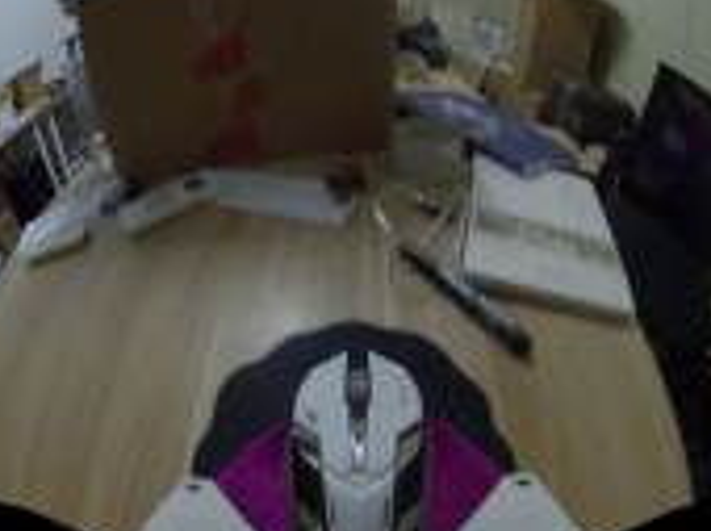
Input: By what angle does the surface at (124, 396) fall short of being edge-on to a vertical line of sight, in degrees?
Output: 90
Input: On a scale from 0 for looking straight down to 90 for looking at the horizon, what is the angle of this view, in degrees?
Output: 47
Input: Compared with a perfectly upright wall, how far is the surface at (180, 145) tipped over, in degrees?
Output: 3
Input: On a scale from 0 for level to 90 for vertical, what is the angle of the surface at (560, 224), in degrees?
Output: 1
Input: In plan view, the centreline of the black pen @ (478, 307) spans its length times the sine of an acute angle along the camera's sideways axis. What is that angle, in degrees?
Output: 37
